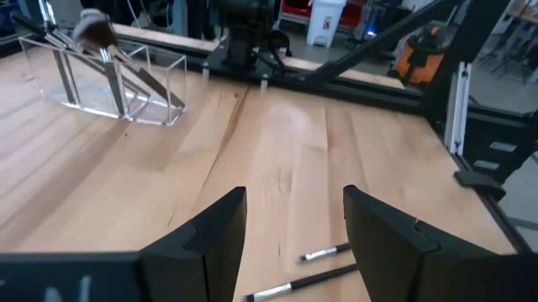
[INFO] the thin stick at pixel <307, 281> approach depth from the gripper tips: 0.074 metres
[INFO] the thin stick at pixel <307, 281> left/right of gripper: Right
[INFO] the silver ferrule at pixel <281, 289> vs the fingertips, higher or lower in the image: Lower
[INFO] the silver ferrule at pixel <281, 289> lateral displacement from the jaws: Left: 0.003 metres
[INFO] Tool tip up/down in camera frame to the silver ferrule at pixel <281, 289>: Down
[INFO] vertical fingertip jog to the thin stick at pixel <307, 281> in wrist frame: Down: 0.117 metres
